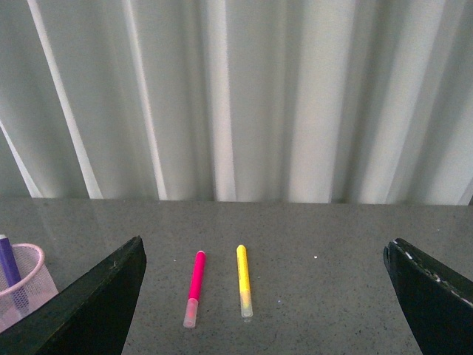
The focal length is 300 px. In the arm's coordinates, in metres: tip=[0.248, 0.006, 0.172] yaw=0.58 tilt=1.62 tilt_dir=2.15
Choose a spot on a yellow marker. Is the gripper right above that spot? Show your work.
Yellow marker: at (244, 277)
Spot straight below the gripper: below the image
Offset right in the image ≈ -0.006 m
Offset up in the image ≈ 0.254 m
Image right, in the arm's axes = (cos(yaw), sin(yaw)) = (cos(0.58), sin(0.58)) = (0.836, 0.548)
Image up, in the arm's axes = (-sin(yaw), cos(yaw)) = (-0.548, 0.836)
Move = offset right * image right + offset up * image up = -0.006 * (0.836, 0.548) + 0.254 * (-0.548, 0.836) = (-0.144, 0.209) m
New position = tip + move = (0.248, 0.006) + (-0.144, 0.209) = (0.104, 0.215) m
Distance to move = sqrt((-0.144)^2 + 0.209^2) = 0.254 m
Lined up (within 0.02 m)? 0.254 >= 0.02, so no
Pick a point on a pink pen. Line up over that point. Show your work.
Pink pen: at (197, 274)
Spot straight below the gripper: below the image
Offset right in the image ≈ -0.078 m
Offset up in the image ≈ 0.259 m
Image right, in the arm's axes = (cos(yaw), sin(yaw)) = (cos(0.58), sin(0.58)) = (0.836, 0.548)
Image up, in the arm's axes = (-sin(yaw), cos(yaw)) = (-0.548, 0.836)
Move = offset right * image right + offset up * image up = -0.078 * (0.836, 0.548) + 0.259 * (-0.548, 0.836) = (-0.207, 0.174) m
New position = tip + move = (0.248, 0.006) + (-0.207, 0.174) = (0.041, 0.180) m
Distance to move = sqrt((-0.207)^2 + 0.174^2) = 0.270 m
Lined up before moving (within 0.02 m)? 0.270 >= 0.02, so no
